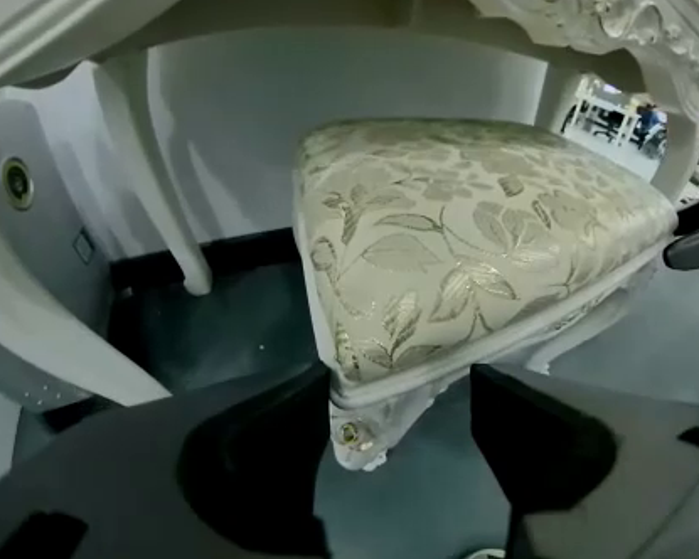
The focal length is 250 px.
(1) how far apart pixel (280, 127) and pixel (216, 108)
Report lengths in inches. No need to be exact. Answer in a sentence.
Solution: From pixel (280, 127) to pixel (216, 108) it is 5 in.
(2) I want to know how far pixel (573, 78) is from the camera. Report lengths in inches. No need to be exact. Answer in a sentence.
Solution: The depth of pixel (573, 78) is 13 in.
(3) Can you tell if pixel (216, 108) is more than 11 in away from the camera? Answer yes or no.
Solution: Yes
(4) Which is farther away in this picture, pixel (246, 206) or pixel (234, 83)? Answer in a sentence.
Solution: Between pixel (246, 206) and pixel (234, 83), the greater distance from the camera belongs to pixel (246, 206).
